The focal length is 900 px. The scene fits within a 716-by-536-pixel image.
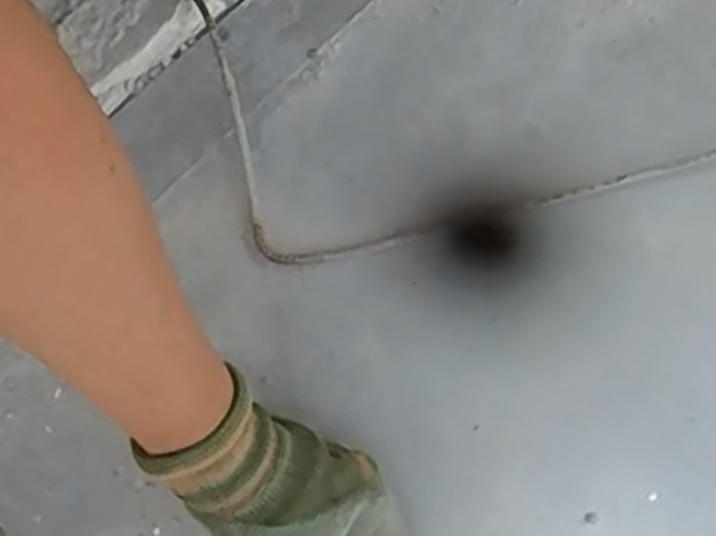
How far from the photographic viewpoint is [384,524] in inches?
16.87

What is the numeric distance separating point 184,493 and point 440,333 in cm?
16.7

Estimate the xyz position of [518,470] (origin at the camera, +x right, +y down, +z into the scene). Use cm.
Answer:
(8.7, 10.9, 48.3)

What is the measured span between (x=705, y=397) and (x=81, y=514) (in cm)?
34.2

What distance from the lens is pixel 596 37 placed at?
53.5 centimetres

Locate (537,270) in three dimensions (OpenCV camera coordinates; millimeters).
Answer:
(100, 1, 497)

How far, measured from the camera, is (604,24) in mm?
537

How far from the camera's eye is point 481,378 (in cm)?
49.4

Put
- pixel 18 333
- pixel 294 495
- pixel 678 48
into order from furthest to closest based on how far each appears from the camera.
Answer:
1. pixel 678 48
2. pixel 294 495
3. pixel 18 333

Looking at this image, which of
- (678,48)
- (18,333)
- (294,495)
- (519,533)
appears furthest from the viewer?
(678,48)

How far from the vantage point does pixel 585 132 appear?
51.4cm

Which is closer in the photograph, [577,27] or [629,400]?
[629,400]

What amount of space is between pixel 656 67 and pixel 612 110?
0.133 ft

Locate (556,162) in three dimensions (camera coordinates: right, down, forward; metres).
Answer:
(0.113, -0.060, 0.508)

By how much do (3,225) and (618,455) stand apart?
32.7 cm

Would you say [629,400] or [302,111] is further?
[302,111]

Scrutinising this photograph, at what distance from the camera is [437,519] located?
48.3cm

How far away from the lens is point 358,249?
1.678 ft

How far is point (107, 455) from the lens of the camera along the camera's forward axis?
0.503 metres

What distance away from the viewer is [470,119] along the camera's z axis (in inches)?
20.62

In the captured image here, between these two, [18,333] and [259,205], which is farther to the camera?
[259,205]

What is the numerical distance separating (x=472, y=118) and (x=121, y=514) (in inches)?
11.62

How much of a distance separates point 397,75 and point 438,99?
30 mm
